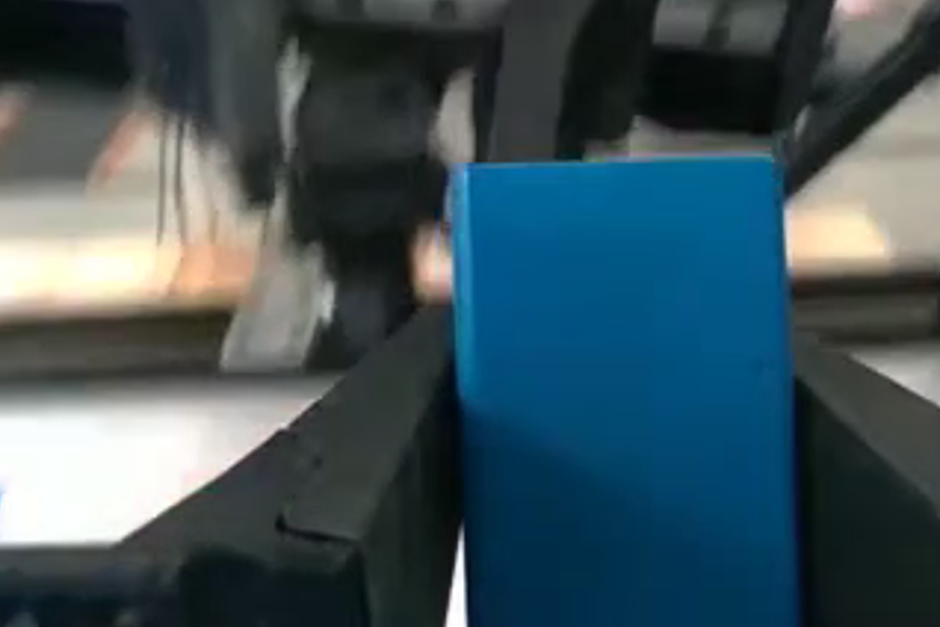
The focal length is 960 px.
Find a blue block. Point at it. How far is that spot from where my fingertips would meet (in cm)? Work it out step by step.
Where the fingertips would meet: at (609, 351), depth ≈ 11.0 cm
Blue block: at (622, 418), depth ≈ 8.3 cm
Forward = object depth - fingertip depth = 8.3 - 11.0 = -2.7 cm
Right of the fingertips ≈ -0.1 cm
Down from the fingertips ≈ 0.1 cm
Distance = √(forward² + right² + down²) = √((-2.7)² + (-0.1)² + 0.1²) = 2.7 cm
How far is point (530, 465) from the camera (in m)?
0.08
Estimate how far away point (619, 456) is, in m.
0.08
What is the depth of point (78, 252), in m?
0.68
